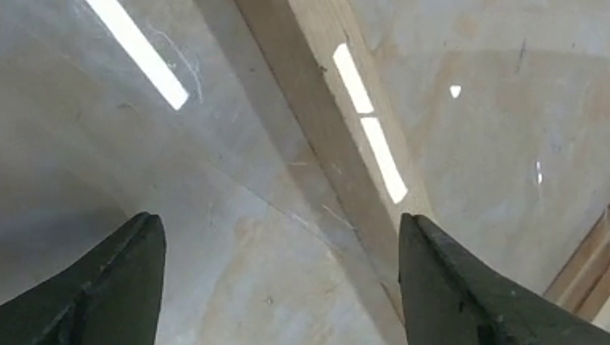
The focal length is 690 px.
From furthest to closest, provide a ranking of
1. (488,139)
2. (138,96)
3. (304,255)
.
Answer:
1. (488,139)
2. (304,255)
3. (138,96)

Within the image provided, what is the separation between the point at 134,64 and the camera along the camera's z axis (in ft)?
0.470

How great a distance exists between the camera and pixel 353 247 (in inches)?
8.17

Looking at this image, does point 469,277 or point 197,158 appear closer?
point 469,277

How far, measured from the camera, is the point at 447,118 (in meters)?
0.220

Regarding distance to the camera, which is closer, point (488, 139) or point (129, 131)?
point (129, 131)

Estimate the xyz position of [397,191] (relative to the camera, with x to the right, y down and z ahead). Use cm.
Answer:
(2.4, 0.5, 18.0)

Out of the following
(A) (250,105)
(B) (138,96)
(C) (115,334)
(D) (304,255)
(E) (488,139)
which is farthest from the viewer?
(E) (488,139)

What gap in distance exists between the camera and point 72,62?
134 mm

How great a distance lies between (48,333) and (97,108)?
66mm

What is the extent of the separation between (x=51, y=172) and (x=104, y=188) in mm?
13

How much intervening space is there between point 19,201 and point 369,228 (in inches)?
3.82

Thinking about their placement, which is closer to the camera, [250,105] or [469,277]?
[469,277]

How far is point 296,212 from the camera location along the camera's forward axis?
18.7 cm

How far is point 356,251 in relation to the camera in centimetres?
20.9

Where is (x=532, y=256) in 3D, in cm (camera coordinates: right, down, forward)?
(9.2, 3.4, 28.3)

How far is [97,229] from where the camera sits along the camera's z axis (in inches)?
5.87

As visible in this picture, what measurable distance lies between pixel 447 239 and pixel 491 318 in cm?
3.9

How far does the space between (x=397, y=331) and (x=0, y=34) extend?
0.162m

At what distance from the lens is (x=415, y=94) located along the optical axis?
0.676ft

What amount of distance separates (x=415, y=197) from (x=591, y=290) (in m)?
0.152

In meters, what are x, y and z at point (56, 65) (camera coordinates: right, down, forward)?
(-0.049, -0.021, 0.132)

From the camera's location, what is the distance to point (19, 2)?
0.124 meters
